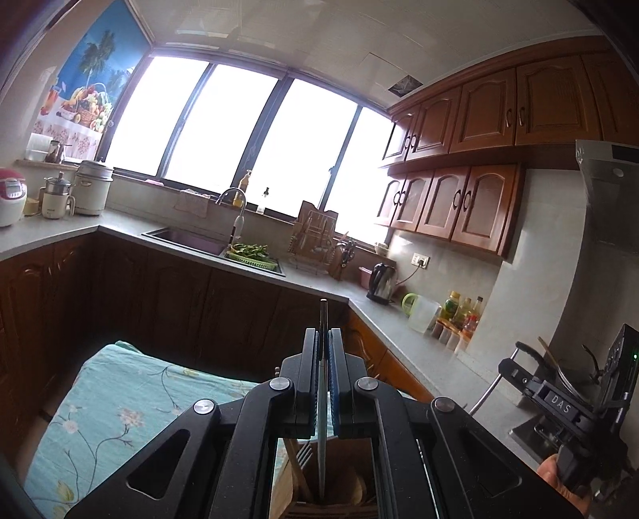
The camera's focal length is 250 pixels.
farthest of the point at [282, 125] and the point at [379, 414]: The point at [282, 125].
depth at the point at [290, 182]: 1.62 m.
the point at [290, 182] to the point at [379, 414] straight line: 1.70 m.
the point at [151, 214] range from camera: 1.34 m.
